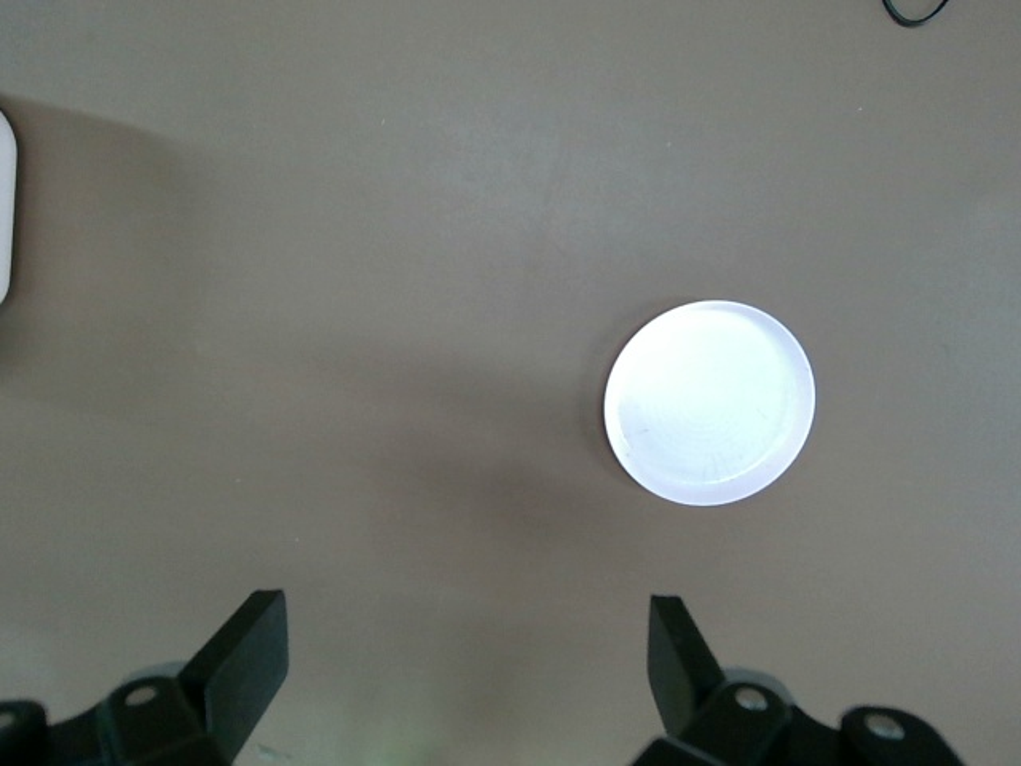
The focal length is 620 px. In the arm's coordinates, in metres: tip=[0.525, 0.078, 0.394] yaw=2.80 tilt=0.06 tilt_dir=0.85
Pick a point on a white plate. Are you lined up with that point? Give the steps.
White plate: at (710, 402)
Where the gripper would land: (507, 377)
Offset right in the picture ≈ 0.182 m
Offset up in the picture ≈ -0.023 m
Picture right, in the arm's axes = (cos(yaw), sin(yaw)) = (cos(2.80), sin(2.80)) = (-0.942, 0.335)
Picture up, in the arm's axes = (-sin(yaw), cos(yaw)) = (-0.335, -0.942)
Move = offset right · picture right + offset up · picture up = 0.182 · (-0.942, 0.335) + (-0.023) · (-0.335, -0.942) = (-0.164, 0.083) m
Goal = tip + move = (0.525, 0.078) + (-0.164, 0.083) = (0.361, 0.161) m
Distance to move = √((-0.164)² + 0.083²) = 0.184 m
Lined up (within 0.02 m)? 0.184 ≥ 0.02, so no
